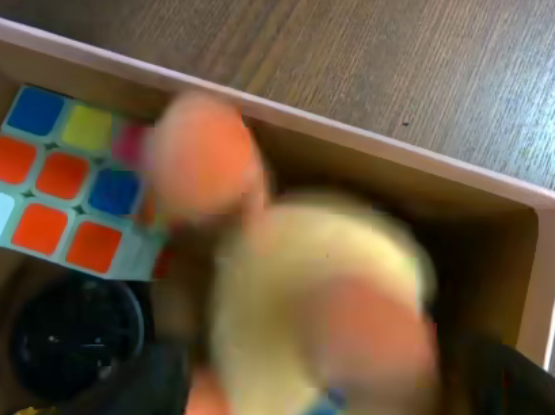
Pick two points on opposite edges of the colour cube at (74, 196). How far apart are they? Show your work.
True size ≈ 5.4 cm
Edges: (55, 261), (102, 108)
Apparent size = √((102 − 55)² + (261 − 108)²) = 160 px
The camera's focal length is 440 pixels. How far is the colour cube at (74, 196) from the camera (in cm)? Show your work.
Distance = focal length × true size / apparent size = 440 × 5.4 / 160 = 14.8 cm
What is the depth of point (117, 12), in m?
0.227
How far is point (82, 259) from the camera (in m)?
0.147
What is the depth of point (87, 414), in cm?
6.1
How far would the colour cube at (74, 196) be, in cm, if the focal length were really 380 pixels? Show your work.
Distance = focal length × true size / apparent size = 380 × 5.4 / 160 = 12.8 cm
